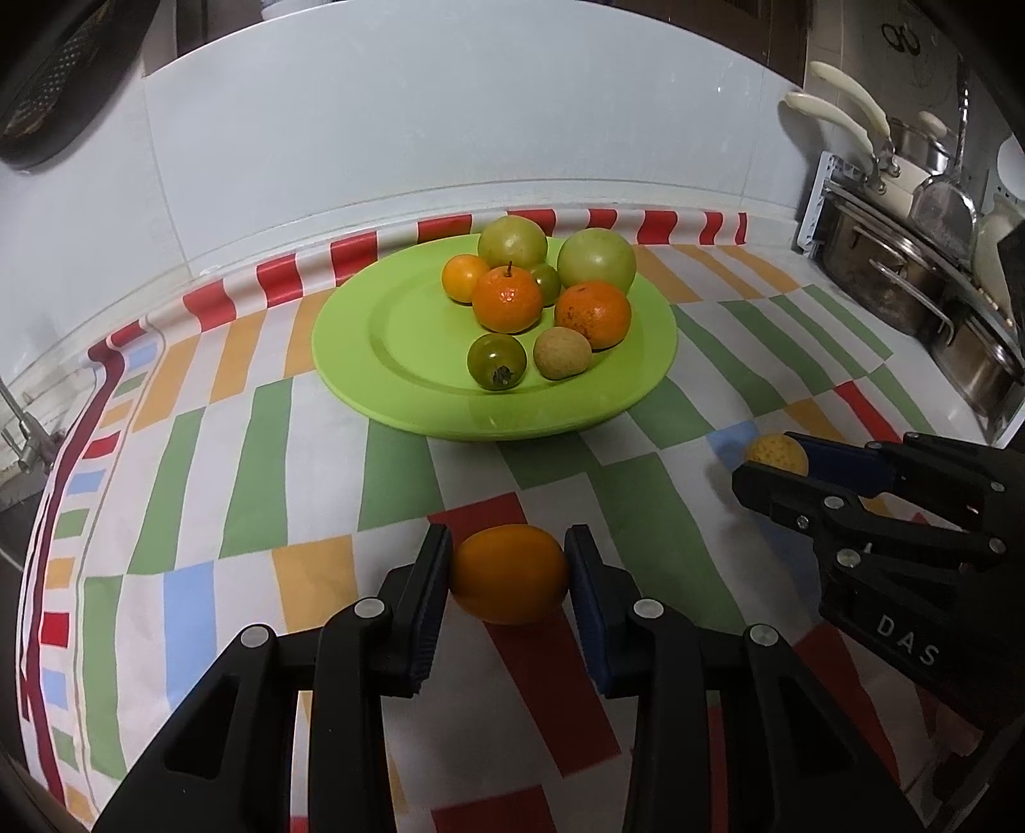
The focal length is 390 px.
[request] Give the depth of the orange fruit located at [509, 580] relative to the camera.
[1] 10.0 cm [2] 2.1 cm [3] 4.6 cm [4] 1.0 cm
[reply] 1
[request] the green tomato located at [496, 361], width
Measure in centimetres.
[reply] 2.8 cm
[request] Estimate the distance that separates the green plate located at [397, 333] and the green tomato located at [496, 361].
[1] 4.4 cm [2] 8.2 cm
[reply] 2
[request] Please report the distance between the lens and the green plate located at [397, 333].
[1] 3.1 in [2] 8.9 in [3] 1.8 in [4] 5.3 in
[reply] 2
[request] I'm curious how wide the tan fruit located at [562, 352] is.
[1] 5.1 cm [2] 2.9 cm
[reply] 2
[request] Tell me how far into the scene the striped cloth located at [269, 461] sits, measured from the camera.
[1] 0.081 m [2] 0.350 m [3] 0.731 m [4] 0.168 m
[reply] 4
